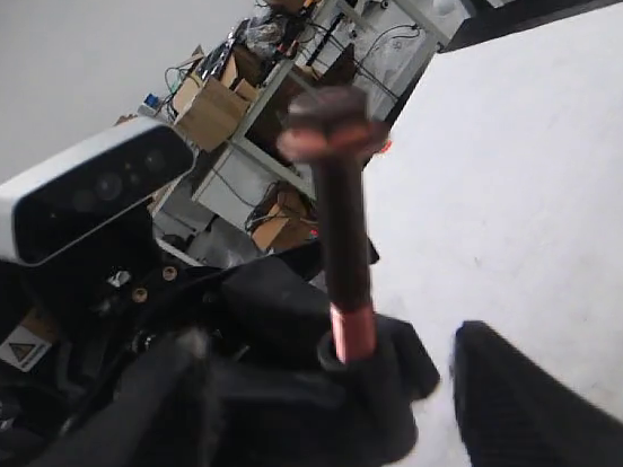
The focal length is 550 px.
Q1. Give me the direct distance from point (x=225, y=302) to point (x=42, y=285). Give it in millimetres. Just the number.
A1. 75

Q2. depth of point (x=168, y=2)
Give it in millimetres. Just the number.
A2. 3393

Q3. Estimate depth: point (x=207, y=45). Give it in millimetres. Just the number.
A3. 3498

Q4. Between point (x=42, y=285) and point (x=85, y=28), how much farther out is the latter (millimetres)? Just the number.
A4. 3128

